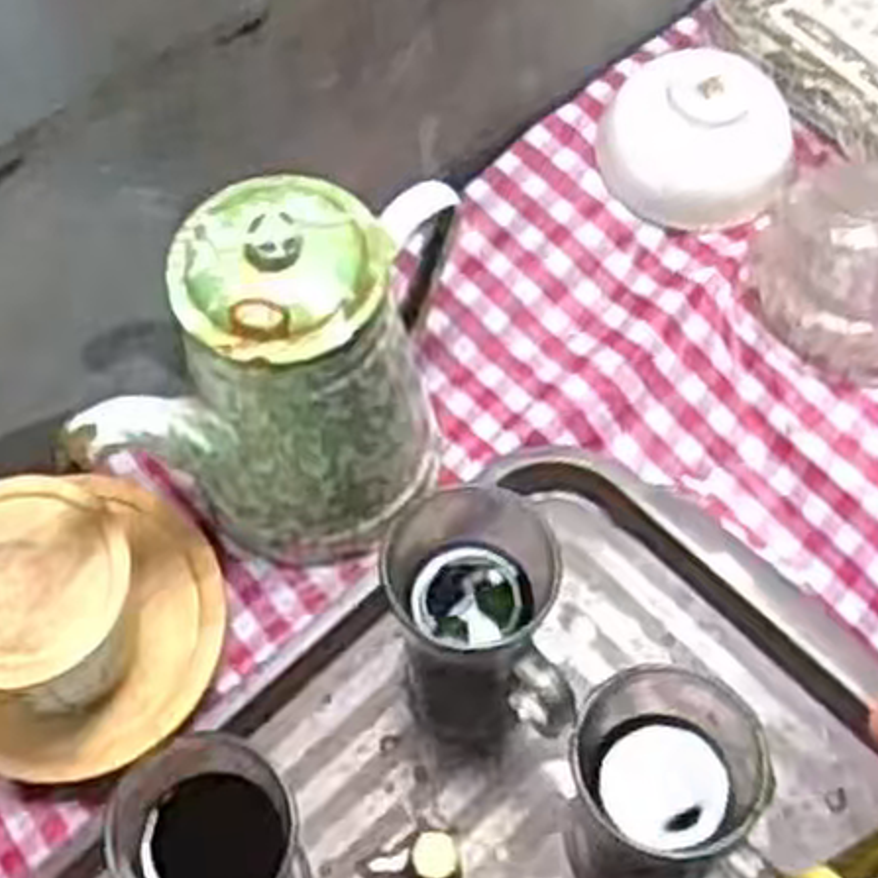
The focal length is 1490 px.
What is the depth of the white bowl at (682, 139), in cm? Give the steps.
Edges: (595, 140), (794, 140)
True size ~ 11.3 cm
Apparent size = 794 - 595 = 199 px
Distance = focal length * true size / apparent size = 1490 * 11.3 / 199 = 84.6 cm
